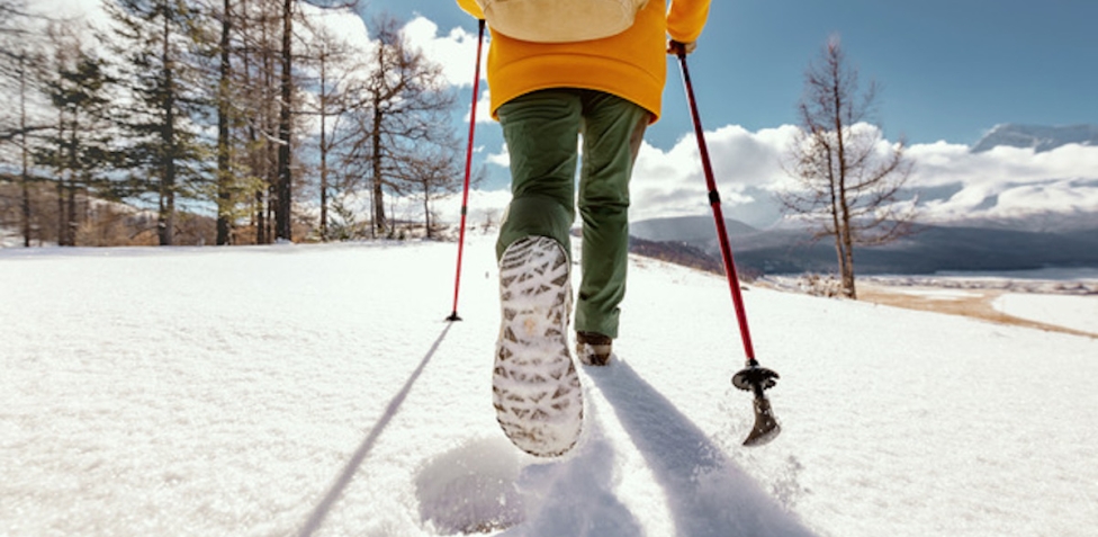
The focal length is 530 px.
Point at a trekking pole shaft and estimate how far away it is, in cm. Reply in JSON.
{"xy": [718, 215], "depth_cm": 116.6}
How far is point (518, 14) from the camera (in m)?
0.99
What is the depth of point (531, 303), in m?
0.84
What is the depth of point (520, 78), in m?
1.06
